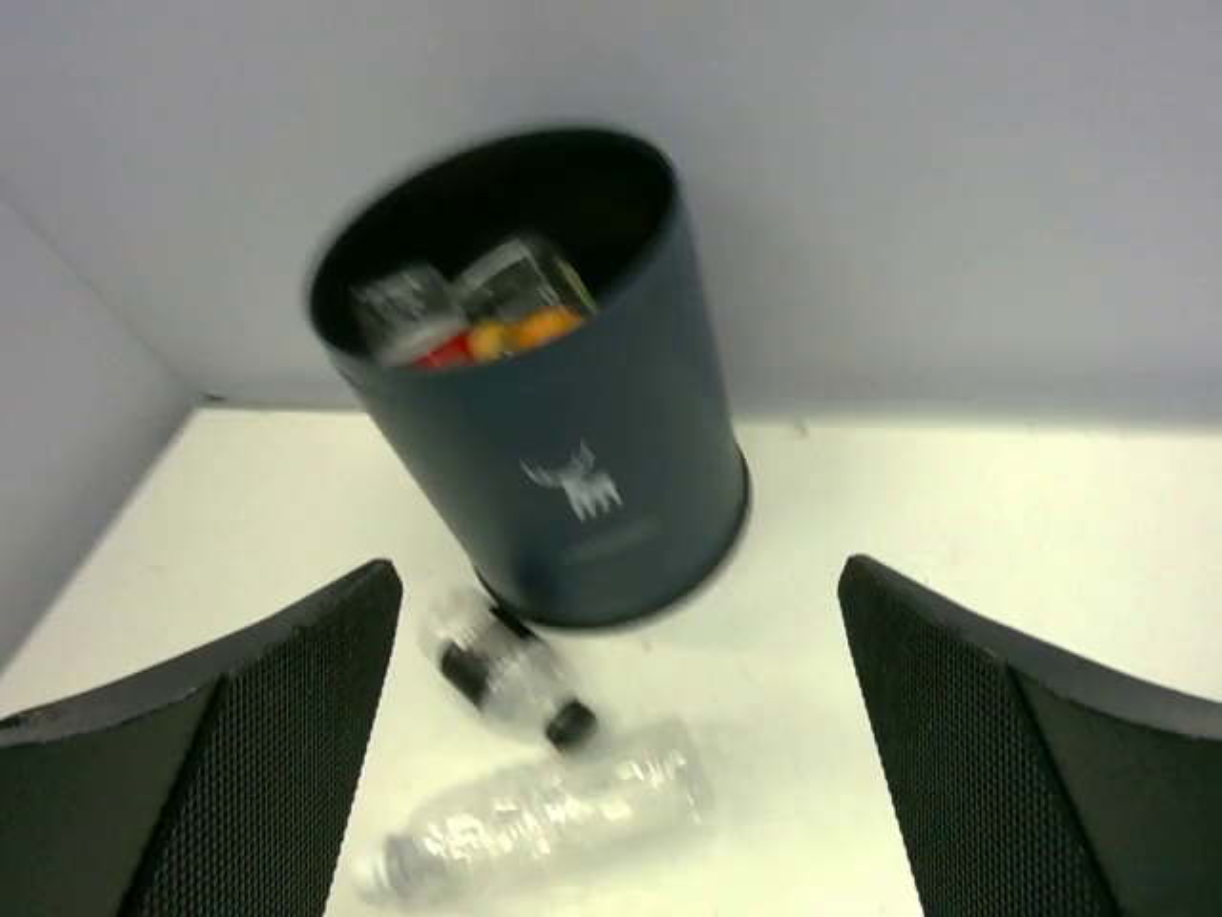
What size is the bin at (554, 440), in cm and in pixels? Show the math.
Real span: about 32.8 cm
Edge pixels: (465, 150), (604, 627)
Span in the image = sqrt((604 - 465)^2 + (627 - 150)^2) = 497 px
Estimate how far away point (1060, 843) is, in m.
0.075
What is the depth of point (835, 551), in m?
0.533
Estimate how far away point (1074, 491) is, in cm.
51.9
